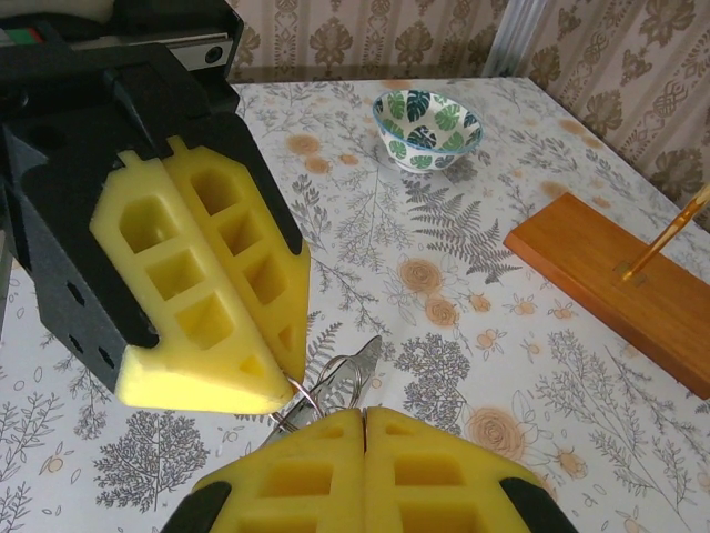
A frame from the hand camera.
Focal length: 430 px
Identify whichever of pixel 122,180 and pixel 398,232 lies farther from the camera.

pixel 398,232

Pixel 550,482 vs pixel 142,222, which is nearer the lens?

pixel 142,222

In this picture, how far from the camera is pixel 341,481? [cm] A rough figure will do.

6 centimeters

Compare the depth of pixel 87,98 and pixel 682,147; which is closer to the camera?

pixel 87,98

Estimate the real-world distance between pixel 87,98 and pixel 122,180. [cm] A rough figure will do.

2 centimeters

